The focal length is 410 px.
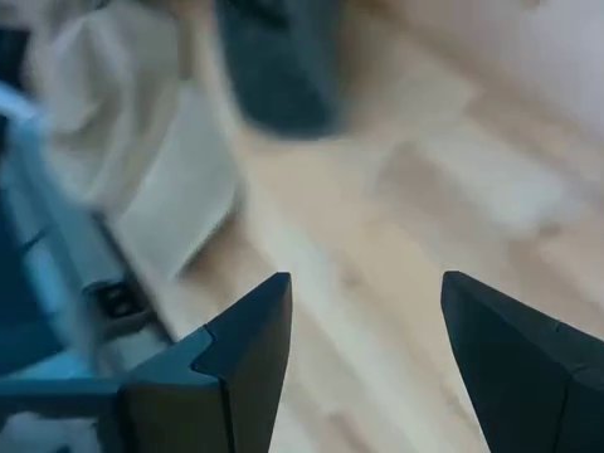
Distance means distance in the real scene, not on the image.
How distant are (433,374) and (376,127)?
5.85 inches

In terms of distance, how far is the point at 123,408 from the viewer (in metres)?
0.036

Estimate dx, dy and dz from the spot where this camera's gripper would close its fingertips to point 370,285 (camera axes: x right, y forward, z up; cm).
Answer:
(2.3, 14.4, -1.8)

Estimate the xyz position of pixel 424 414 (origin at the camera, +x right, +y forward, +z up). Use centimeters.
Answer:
(7.2, 23.2, -11.0)

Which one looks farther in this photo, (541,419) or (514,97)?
(514,97)

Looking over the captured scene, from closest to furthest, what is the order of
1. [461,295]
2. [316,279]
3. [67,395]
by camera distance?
[67,395]
[461,295]
[316,279]

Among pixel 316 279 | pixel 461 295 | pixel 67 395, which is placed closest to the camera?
pixel 67 395

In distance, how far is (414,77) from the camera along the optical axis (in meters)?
0.228

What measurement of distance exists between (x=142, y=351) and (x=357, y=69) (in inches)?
13.00

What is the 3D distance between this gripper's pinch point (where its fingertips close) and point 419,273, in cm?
13.3

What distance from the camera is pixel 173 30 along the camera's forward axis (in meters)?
0.372

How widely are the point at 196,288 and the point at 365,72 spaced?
23.0cm

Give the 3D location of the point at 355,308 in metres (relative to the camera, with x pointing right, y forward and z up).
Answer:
(0.035, 0.261, -0.053)

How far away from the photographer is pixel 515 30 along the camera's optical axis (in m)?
0.193

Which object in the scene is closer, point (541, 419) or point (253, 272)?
point (541, 419)

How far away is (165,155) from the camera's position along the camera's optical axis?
38.7 cm

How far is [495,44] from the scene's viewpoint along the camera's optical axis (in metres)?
0.199

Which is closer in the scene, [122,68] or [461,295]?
[461,295]

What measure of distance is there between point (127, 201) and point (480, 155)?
35.5 cm

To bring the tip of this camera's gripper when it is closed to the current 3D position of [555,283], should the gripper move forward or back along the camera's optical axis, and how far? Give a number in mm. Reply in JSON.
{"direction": "forward", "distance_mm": 78}

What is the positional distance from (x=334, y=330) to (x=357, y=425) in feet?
0.207

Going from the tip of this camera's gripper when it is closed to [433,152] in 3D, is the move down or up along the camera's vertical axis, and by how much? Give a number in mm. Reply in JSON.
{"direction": "up", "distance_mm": 60}

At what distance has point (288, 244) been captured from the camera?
0.294 meters

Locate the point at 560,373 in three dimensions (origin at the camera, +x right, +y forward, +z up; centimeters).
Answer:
(3.9, 5.7, -2.2)

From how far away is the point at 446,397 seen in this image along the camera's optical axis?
8.81 inches

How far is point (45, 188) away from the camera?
1.868ft

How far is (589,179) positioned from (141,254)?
15.09 inches
